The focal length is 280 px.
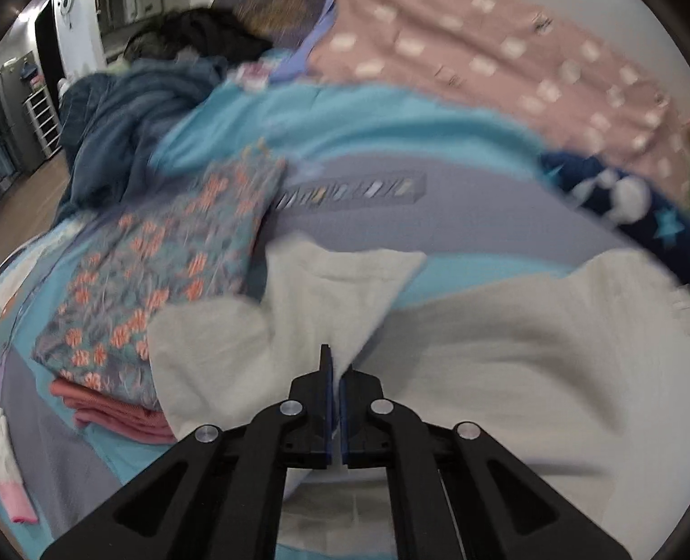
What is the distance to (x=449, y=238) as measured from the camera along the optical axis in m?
0.189

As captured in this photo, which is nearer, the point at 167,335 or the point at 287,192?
the point at 167,335

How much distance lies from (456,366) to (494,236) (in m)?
0.107

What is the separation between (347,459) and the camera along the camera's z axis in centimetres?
6.3

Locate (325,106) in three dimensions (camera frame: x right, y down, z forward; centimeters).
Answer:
(-2.9, -27.1, 37.5)

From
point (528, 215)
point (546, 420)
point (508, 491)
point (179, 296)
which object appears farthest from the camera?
point (528, 215)

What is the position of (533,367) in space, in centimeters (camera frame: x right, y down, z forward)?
(10.2, 4.7, 12.0)

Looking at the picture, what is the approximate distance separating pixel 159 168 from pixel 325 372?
0.433 meters

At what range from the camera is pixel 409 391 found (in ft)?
0.406

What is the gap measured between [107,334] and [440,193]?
0.970 ft

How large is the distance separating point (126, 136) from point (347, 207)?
0.401 metres

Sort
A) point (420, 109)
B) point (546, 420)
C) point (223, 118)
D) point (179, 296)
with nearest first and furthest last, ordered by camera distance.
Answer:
1. point (546, 420)
2. point (179, 296)
3. point (420, 109)
4. point (223, 118)

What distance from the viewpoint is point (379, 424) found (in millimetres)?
70

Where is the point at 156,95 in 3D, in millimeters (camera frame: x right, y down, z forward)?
(-323, -323, 319)

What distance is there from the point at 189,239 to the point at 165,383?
124 millimetres

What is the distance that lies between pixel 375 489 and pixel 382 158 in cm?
28.9

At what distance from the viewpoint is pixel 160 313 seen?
0.150 meters

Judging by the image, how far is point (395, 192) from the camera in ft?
0.765

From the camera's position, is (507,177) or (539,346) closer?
(539,346)

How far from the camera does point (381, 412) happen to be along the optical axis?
73 millimetres

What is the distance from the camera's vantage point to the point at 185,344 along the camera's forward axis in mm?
141

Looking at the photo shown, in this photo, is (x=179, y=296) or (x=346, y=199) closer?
(x=179, y=296)

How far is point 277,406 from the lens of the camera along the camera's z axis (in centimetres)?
7.4
